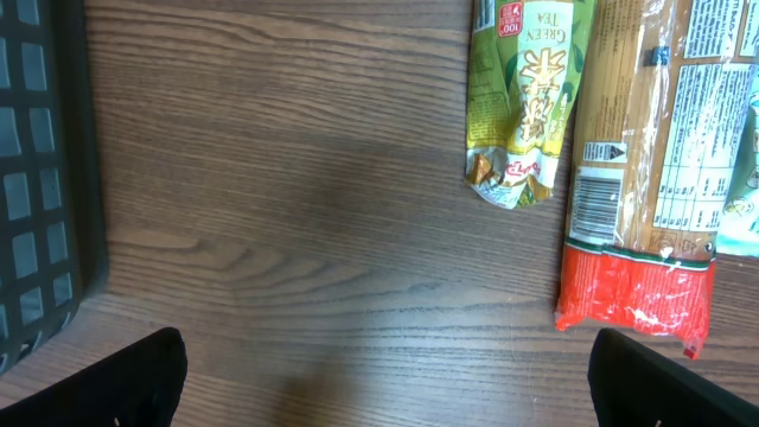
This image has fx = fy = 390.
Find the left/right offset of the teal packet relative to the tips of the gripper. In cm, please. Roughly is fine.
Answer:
20 to the right
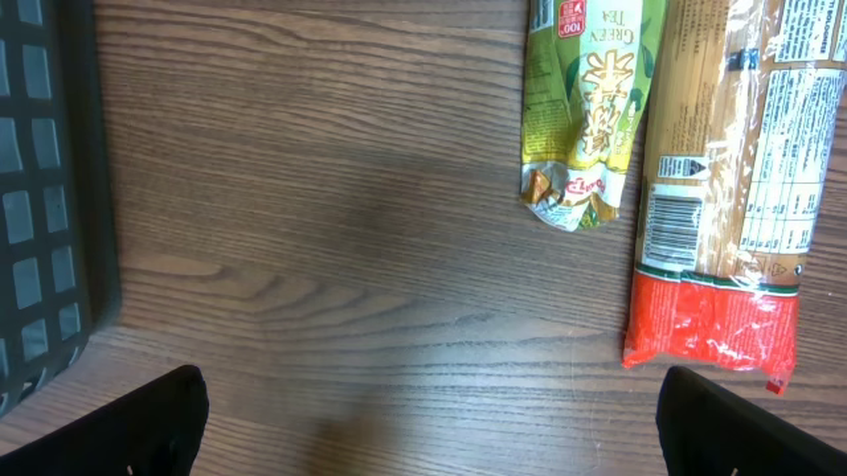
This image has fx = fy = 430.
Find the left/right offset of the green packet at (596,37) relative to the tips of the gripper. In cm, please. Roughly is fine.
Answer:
7 to the right
